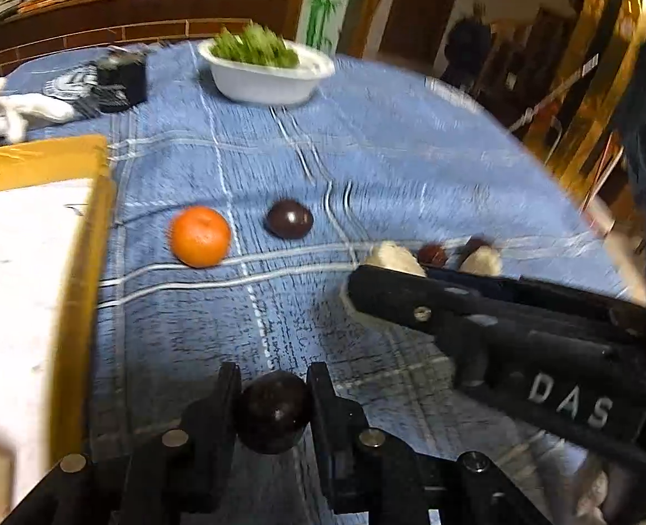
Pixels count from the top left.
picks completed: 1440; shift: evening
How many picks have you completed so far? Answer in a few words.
1440 picks
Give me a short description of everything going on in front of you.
A table covered with a blue cloth holds a small orange fruit, some dark round items and a white bowl of leafy greens, with a yellow-edged tray on the left. Two black grippers reach in, one from the bottom and one from the right marked with the letters DAS. Part of a room is visible behind the table.
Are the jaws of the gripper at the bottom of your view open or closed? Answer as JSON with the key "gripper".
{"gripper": "open"}
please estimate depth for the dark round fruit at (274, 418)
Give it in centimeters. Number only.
9.8
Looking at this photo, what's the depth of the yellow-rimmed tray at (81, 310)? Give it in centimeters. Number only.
11.6
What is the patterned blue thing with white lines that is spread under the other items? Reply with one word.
Tablecloth
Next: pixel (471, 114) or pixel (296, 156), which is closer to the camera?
pixel (296, 156)
